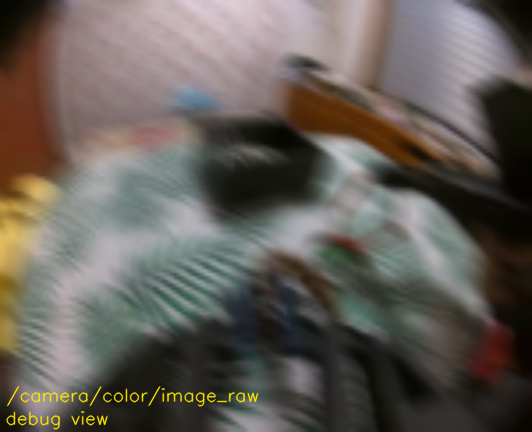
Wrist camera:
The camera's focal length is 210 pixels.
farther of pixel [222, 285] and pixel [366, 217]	pixel [366, 217]
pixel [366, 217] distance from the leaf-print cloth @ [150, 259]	9.6 inches
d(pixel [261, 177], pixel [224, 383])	7.0 inches
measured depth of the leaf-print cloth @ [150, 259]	6.1 inches
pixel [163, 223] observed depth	7.3 inches
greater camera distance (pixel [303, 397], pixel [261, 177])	pixel [261, 177]
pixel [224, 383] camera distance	3.9 inches
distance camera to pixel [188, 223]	7.5 inches
